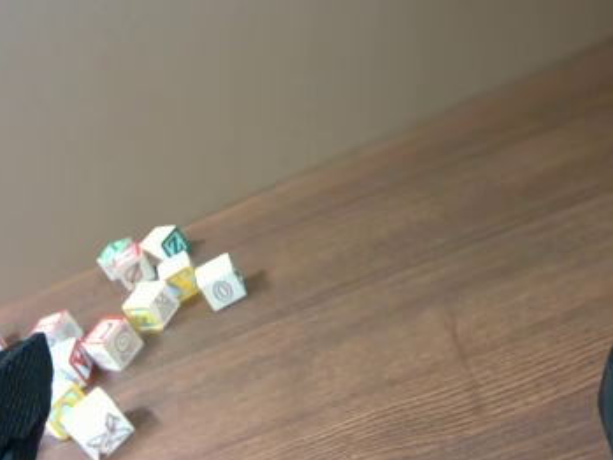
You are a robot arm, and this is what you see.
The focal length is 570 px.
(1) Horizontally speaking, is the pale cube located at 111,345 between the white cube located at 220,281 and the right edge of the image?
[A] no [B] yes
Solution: A
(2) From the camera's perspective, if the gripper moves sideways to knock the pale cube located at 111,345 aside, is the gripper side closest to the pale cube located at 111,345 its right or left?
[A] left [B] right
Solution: A
